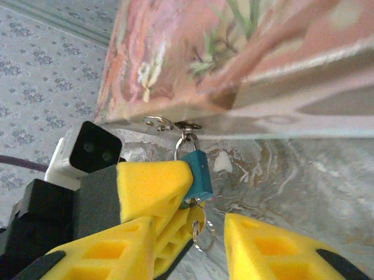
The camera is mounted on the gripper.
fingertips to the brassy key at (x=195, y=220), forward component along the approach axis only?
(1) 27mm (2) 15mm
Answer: (1) 27mm
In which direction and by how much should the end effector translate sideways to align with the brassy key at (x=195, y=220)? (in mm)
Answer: Right: 4mm
